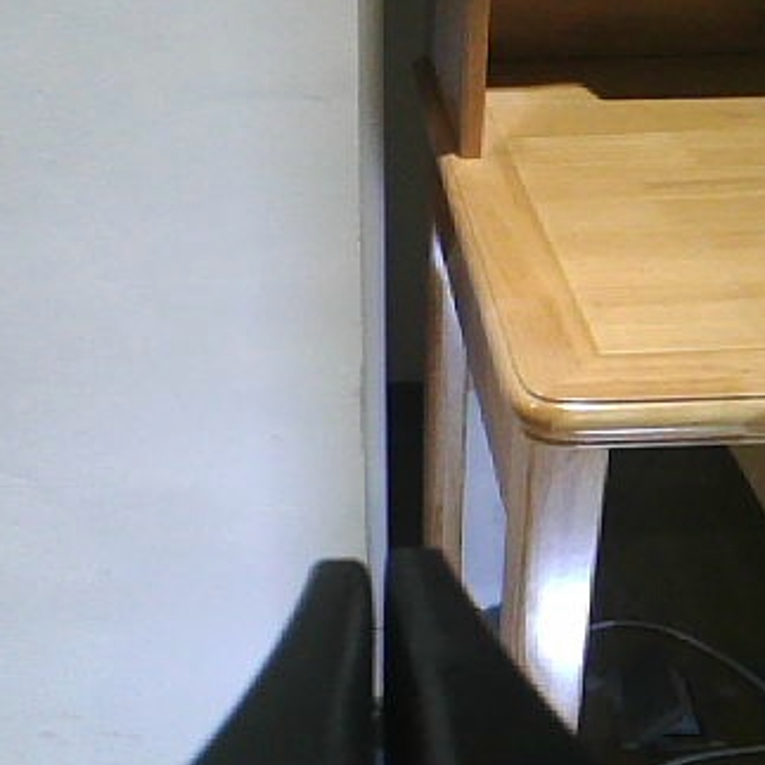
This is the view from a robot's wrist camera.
To line the gripper up with the desk leg at (553, 498), it needs to move 9.2cm right.
Measured from the camera, the desk leg at (553, 498) is 55.8cm away.
